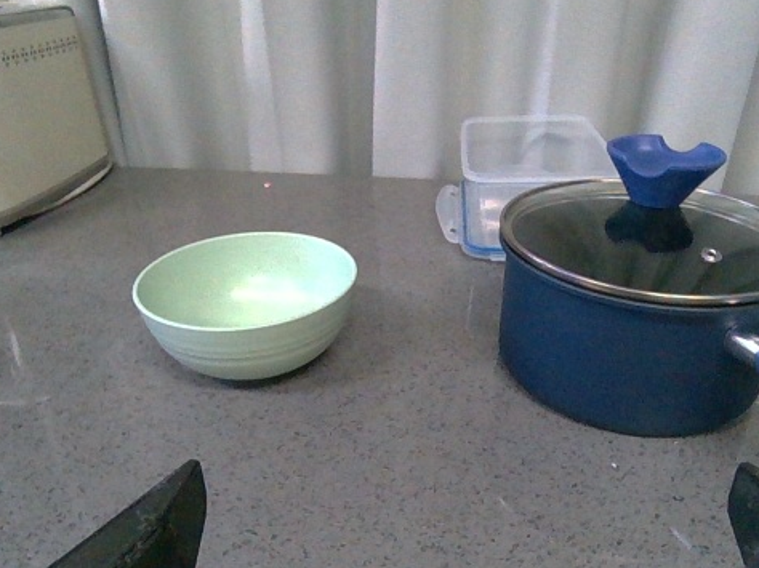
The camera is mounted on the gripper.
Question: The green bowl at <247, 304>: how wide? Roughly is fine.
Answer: roughly 5 inches

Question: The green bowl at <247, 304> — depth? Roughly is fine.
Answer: About 17 inches.

